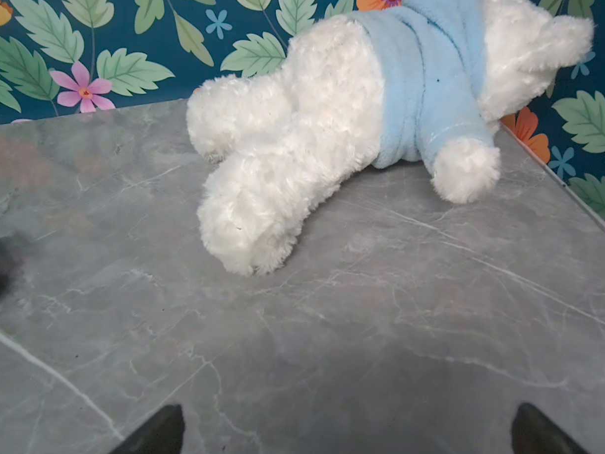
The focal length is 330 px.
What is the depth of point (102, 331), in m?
0.20
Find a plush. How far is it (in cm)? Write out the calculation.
Pixel: (337, 123)
Edge pixels: (204, 191), (593, 29)
Size in pixels = sqrt((593 - 204)**2 + (191 - 29)**2) = 421 px
Physical size ~ 26.7 cm
Distance from the camera = focal length * physical size / size in pixels = 330 * 26.7 / 421 = 20.9 cm
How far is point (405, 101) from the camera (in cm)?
21.7
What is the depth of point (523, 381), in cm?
17.8
